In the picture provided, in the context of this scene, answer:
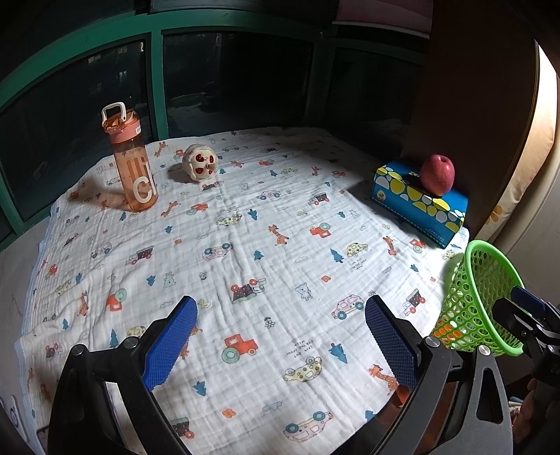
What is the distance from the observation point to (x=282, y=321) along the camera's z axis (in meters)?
0.263

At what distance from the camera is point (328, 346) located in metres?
0.240

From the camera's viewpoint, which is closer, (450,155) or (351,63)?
(450,155)

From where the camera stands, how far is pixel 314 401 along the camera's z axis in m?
0.187

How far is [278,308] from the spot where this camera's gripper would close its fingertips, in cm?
15.7

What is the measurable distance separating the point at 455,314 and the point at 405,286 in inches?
5.18

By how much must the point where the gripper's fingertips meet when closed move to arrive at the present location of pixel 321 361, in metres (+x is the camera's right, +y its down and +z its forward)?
(0.051, 0.112, 0.095)

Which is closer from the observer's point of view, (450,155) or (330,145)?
(450,155)

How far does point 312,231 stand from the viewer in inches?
15.21

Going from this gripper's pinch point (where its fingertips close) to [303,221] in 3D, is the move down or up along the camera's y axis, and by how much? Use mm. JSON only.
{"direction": "up", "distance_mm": 66}

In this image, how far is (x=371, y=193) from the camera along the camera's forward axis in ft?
1.636

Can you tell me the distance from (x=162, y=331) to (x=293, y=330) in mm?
208

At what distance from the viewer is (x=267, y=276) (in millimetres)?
313

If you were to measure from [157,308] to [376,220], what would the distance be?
1.414ft

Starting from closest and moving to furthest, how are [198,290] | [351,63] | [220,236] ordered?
[198,290] < [220,236] < [351,63]

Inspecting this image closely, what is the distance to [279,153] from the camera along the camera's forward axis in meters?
0.613

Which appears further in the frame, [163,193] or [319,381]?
[163,193]

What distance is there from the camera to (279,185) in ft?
1.596

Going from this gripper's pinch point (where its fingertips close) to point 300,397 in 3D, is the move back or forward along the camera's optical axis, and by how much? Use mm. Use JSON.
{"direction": "forward", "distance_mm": 61}

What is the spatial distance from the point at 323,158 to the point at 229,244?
16.80 inches

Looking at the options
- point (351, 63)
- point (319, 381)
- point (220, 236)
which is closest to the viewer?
point (319, 381)

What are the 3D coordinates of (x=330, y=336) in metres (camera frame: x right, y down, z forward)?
(0.066, 0.125, 0.250)

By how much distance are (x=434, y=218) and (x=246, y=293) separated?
1.274ft

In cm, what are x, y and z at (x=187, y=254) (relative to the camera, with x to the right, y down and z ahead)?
(-14.8, 2.6, 32.7)

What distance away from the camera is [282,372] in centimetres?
21.4

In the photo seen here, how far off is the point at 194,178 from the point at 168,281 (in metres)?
0.270

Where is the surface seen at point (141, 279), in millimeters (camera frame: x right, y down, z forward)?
(-214, 64, 283)
